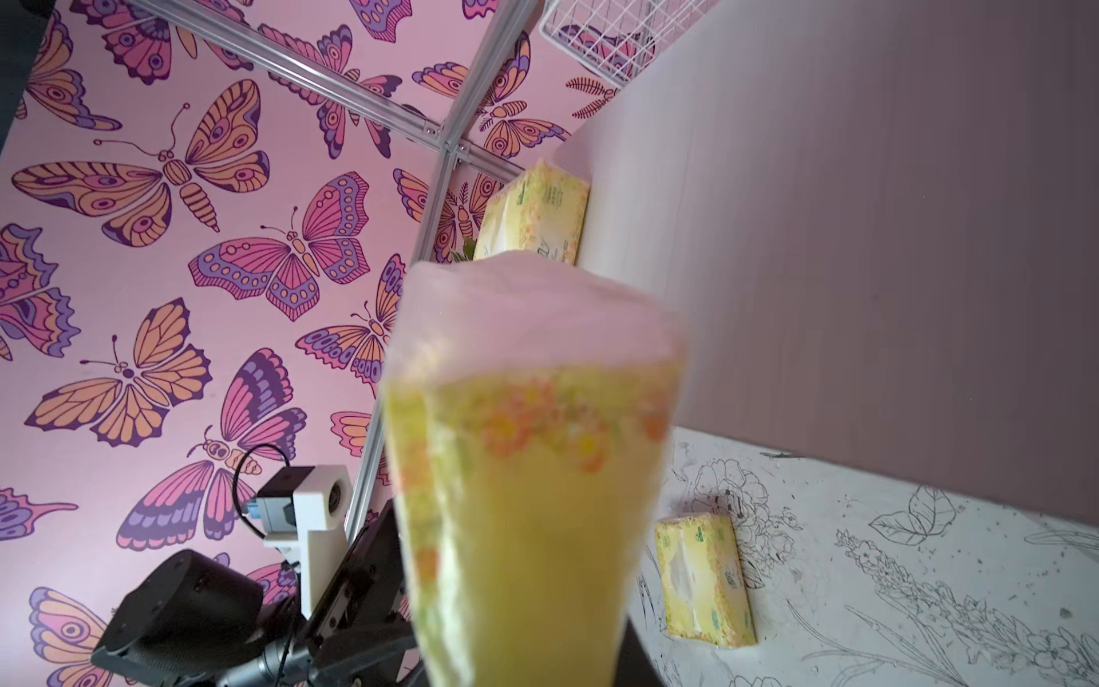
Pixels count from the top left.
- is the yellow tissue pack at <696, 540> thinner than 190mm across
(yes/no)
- Yes.
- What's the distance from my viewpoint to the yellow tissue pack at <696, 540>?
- Approx. 471mm.
